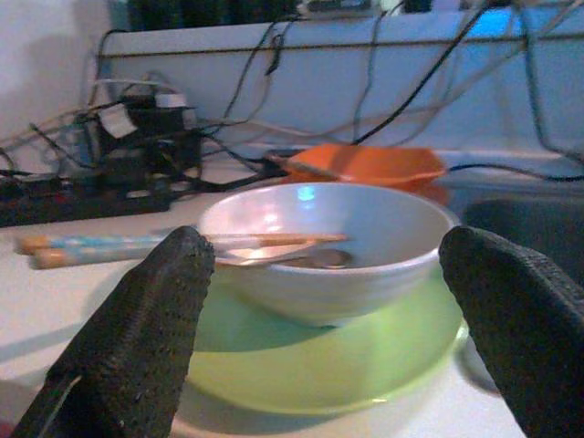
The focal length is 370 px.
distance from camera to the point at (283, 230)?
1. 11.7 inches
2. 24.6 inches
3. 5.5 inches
1. 11.7 inches
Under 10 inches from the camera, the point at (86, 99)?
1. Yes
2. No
2. No
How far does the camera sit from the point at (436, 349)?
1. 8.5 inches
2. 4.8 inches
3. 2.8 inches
1. 8.5 inches
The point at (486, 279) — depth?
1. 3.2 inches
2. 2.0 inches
1. 3.2 inches
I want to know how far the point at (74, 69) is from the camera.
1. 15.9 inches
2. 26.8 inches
2. 26.8 inches
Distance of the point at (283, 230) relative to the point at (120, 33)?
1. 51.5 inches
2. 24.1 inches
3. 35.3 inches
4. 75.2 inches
2. 24.1 inches
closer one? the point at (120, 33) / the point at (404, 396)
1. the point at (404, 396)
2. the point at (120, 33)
1. the point at (404, 396)
